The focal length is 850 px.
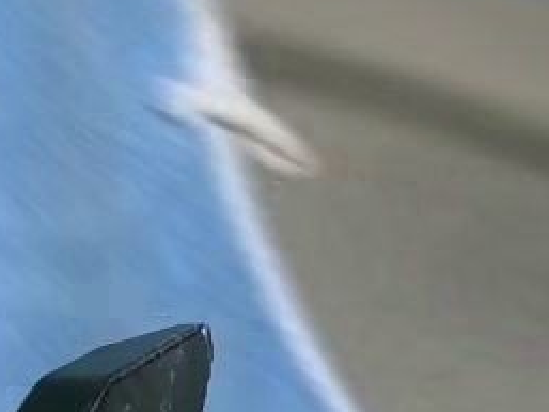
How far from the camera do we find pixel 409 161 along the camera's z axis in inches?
16.56

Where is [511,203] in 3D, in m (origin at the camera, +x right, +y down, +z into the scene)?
(0.113, -0.002, 0.395)

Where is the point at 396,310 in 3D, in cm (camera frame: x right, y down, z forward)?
(4.5, 3.9, 31.0)

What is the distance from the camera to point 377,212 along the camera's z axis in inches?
14.68

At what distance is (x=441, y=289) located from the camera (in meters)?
0.33

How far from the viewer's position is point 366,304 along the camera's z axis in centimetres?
31.0

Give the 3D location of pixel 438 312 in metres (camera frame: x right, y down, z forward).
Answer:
(0.062, 0.040, 0.311)

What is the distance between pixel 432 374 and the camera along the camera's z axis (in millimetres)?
280

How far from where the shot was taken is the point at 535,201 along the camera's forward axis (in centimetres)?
40.0

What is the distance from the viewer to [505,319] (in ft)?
1.02

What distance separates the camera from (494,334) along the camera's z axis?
0.995ft

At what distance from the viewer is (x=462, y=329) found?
30.4 centimetres
